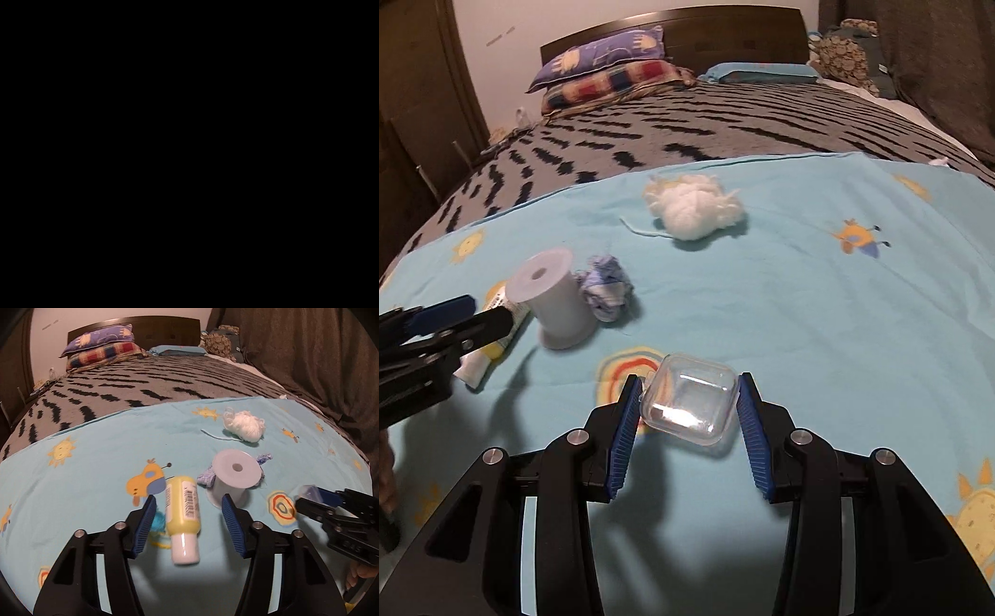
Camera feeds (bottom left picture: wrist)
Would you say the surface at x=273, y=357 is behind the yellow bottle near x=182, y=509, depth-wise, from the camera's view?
yes
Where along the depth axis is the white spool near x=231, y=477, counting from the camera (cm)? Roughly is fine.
12 cm
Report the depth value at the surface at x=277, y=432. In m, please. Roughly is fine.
0.25 m
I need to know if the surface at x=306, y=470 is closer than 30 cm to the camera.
yes
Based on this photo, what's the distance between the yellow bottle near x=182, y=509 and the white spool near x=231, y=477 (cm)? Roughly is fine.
5 cm
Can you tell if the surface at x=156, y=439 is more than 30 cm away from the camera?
no
